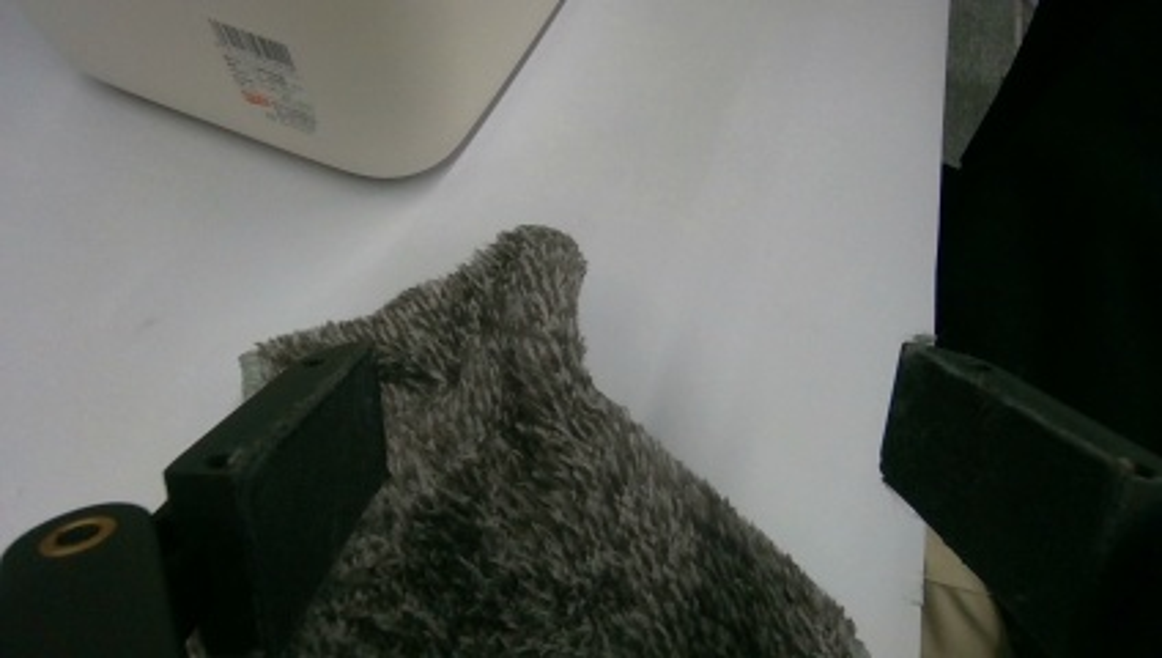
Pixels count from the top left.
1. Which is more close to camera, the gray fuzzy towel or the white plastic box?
gray fuzzy towel
